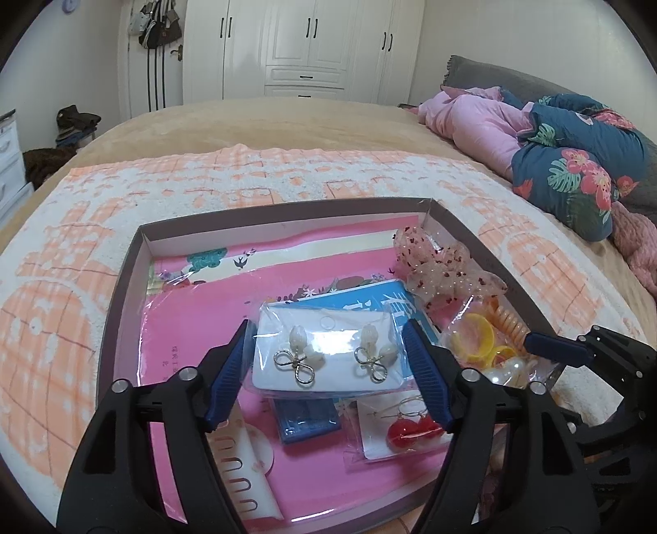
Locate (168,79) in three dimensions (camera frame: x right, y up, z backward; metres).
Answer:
(-1.734, 1.983, -1.803)

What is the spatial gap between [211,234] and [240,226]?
27 mm

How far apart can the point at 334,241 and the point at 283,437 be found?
177 mm

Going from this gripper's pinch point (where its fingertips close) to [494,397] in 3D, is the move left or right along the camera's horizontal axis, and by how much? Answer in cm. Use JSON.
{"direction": "right", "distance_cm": 5.2}

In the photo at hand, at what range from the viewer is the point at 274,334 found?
0.105 meters

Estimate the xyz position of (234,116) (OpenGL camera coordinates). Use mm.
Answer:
(-315, 487, -710)

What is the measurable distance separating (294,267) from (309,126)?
0.571 m

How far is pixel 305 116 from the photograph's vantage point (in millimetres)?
760

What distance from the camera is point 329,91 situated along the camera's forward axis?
211.5 centimetres

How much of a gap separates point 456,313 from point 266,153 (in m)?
0.369

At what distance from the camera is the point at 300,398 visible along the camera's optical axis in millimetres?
99

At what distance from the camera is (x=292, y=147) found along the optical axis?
1.505ft

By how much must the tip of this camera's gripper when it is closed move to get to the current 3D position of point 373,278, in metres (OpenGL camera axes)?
(0.038, 0.021, -0.080)

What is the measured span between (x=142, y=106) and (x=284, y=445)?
3371 millimetres

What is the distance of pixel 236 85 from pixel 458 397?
2.588 meters

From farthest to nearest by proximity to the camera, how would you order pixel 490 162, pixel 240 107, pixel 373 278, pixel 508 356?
pixel 240 107 > pixel 490 162 > pixel 373 278 > pixel 508 356

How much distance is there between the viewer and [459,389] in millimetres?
67

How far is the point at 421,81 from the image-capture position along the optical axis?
6.752ft

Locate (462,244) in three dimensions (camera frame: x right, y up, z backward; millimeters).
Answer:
(137, 18, -234)

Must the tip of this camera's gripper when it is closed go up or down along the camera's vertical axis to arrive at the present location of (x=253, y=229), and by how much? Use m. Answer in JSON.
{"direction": "up", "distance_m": 0.063}

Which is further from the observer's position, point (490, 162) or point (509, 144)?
point (490, 162)

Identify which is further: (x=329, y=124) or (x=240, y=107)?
(x=240, y=107)

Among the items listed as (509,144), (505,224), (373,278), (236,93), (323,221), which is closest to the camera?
(373,278)

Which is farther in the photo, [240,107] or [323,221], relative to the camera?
[240,107]

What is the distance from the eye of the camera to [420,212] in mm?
268

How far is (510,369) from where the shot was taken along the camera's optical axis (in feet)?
0.380

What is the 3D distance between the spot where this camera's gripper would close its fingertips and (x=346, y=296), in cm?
6.3
